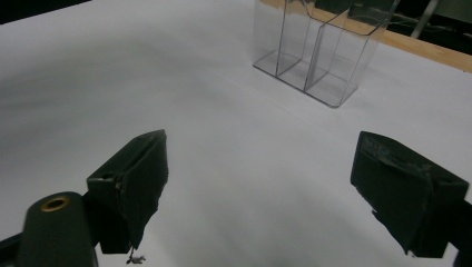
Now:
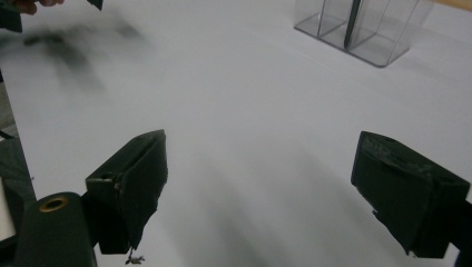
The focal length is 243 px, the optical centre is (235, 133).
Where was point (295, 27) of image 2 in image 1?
[254, 65]
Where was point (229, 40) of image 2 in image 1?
[189, 79]
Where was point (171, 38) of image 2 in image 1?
[128, 77]
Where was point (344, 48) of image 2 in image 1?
[301, 87]
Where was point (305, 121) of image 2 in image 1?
[268, 169]
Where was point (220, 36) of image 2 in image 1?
[180, 74]
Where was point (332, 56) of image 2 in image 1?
[290, 95]
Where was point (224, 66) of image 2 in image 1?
[184, 108]
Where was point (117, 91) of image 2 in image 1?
[67, 142]
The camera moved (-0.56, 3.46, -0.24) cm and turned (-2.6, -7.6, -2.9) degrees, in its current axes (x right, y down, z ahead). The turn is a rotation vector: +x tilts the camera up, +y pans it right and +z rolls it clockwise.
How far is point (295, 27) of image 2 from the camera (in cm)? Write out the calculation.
Match in image 1: (254, 65)
Lens distortion: small
Corrected for the turn = (254, 65) rotated by (2.6, 7.6, 2.9) degrees = (291, 53)
Disparity in y = 53 − 27 = 26 px
Pixels from centre = 53 − 133 = -80 px
Depth = (focal length × move down − pixels from centre × move ahead) / disparity = (243 × 3.46 − (-80) × (-0.24)) / 26 = (840.78 − 19.2) / 26 = 821.58 / 26 = 31.6 cm
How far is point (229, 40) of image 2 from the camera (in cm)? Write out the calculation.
Match in image 1: (189, 79)
Lens distortion: small
Corrected for the turn = (189, 79) rotated by (2.6, 7.6, 2.9) degrees = (224, 67)
Disparity in y = 67 − 40 = 27 px
Pixels from centre = 67 − 133 = -66 px
Depth = (focal length × move down − pixels from centre × move ahead) / disparity = (243 × 3.46 − (-66) × (-0.24)) / 27 = (840.78 − 15.84) / 27 = 824.94 / 27 = 30.6 cm
